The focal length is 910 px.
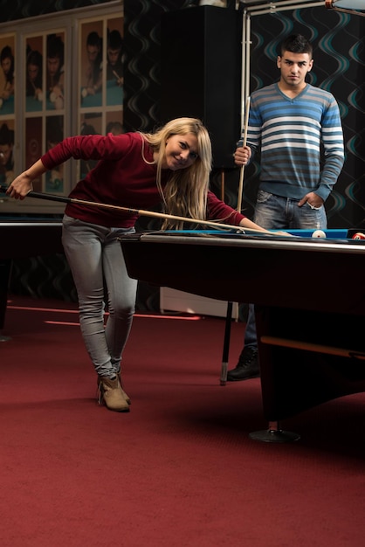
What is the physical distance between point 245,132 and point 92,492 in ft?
6.25

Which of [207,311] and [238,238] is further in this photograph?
[207,311]

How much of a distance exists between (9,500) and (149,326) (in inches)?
134

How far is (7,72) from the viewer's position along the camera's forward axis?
24.8ft

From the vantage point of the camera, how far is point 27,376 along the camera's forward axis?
13.4 ft

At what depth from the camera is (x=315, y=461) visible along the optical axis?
2752mm

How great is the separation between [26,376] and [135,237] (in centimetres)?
151

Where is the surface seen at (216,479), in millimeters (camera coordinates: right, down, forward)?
(95, 583, 2572)

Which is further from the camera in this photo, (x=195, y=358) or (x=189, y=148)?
(x=195, y=358)

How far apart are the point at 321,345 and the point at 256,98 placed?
1.67 m

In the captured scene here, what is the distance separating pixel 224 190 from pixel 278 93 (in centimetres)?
205

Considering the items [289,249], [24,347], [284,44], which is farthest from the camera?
[24,347]

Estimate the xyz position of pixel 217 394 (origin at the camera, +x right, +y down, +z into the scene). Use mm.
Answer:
(145, 495, 3713)

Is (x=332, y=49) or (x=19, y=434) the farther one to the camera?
(x=332, y=49)

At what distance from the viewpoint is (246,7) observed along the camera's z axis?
581 centimetres

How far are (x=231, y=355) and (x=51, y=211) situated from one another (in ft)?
9.73

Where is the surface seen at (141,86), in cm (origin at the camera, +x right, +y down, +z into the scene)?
(-30, -135, 655)

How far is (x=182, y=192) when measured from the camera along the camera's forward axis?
3.25 metres

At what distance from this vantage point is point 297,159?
4023mm

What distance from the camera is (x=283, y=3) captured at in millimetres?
5621

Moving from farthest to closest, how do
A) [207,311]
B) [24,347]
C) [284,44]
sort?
[207,311], [24,347], [284,44]

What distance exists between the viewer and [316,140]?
159 inches

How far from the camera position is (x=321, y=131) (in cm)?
407
